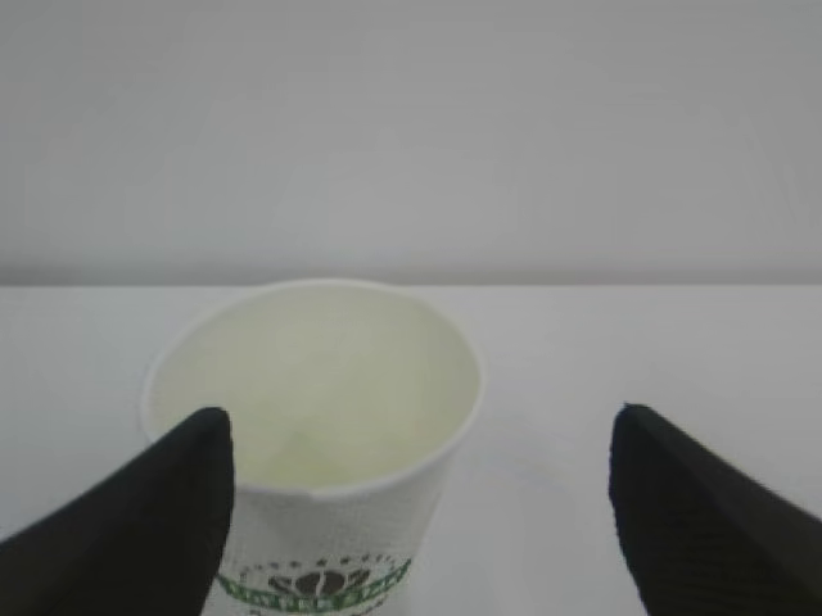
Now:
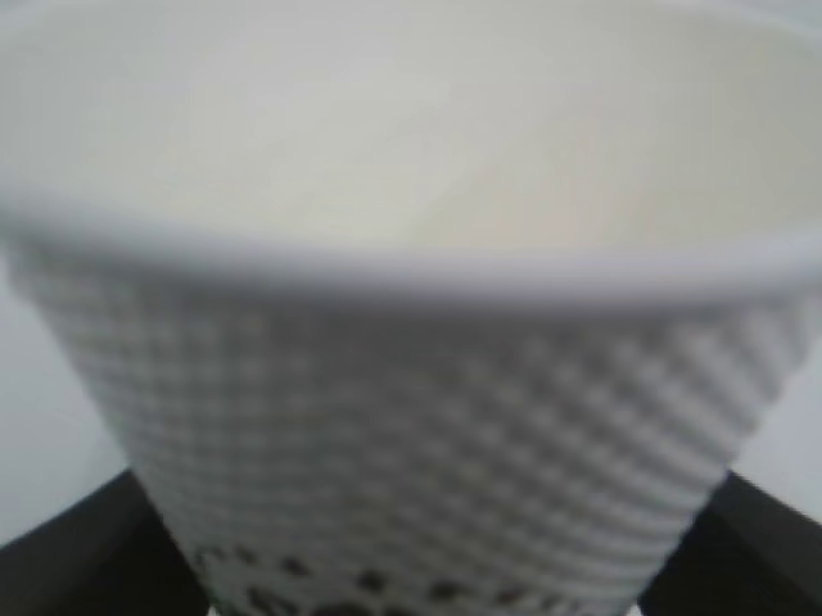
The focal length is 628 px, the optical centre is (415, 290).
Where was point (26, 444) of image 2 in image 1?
[68, 486]
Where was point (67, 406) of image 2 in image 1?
[91, 459]
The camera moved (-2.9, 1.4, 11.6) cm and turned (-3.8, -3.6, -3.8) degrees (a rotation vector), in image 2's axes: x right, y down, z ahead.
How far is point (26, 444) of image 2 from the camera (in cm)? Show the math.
Match in image 1: (68, 486)
Lens distortion: small
With the camera's turn undone = (68, 486) rotated by (3.8, 3.6, 3.8) degrees = (113, 415)
Disparity in x = 113 - 26 = 87 px
Pixels from centre = 113 - 415 = -302 px
Depth = (focal length · move right - pixels from centre · move ahead) / disparity = (628 · (-2.9) - (-302) · 11.6) / 87 = (-1821.2 - (-3503.2)) / 87 = 1682 / 87 = 19.3 cm
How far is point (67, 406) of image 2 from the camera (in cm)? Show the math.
Match in image 1: (91, 459)
Lens distortion: small
With the camera's turn undone = (91, 459) rotated by (3.8, 3.6, 3.8) degrees = (135, 391)
Disparity in x = 135 - 67 = 68 px
Pixels from centre = 135 - 415 = -280 px
Depth = (focal length · move right - pixels from centre · move ahead) / disparity = (628 · (-2.9) - (-280) · 11.6) / 68 = (-1821.2 - (-3248)) / 68 = 1426.8 / 68 = 21.0 cm
